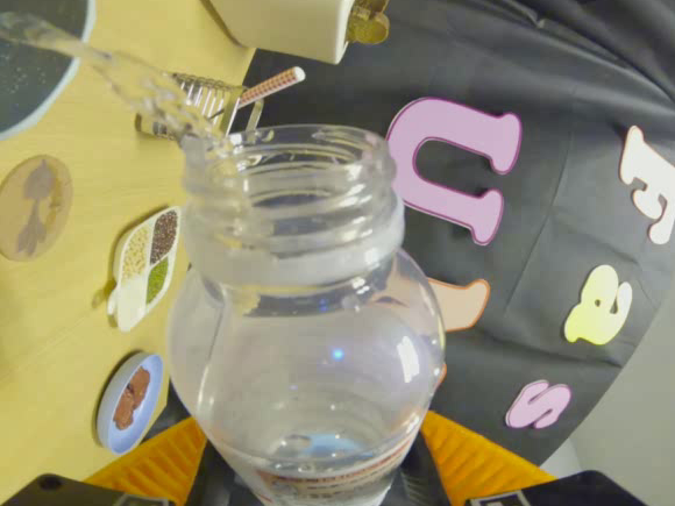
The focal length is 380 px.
From where the picture was taken, the surface at (577, 262) is about 86.6cm away.
From where the picture was taken, the surface at (199, 240) is about 7.0cm away.
From where the picture was taken, the surface at (158, 180) is about 41.9cm away.
From where the picture was taken, the surface at (342, 397) is about 7.4cm away.
From where the picture was taken, the surface at (369, 36) is about 42.1cm away.
From where the picture was taken, the surface at (425, 100) is about 76.3cm away.
The surface at (509, 223) has a depth from the camera of 82.8cm.
The Euclidean distance from the surface at (199, 240) to the surface at (369, 36) measures 48.0cm.
